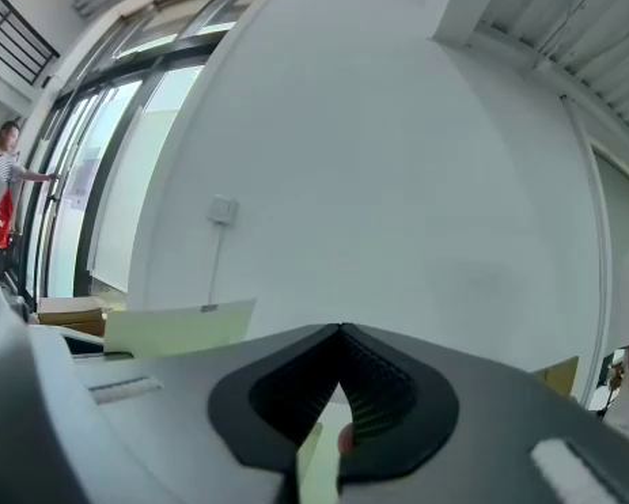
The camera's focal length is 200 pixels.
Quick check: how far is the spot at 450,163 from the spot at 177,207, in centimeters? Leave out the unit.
103.5
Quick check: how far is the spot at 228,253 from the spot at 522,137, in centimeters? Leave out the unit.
135.5
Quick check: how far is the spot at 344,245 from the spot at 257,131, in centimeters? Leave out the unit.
53.7
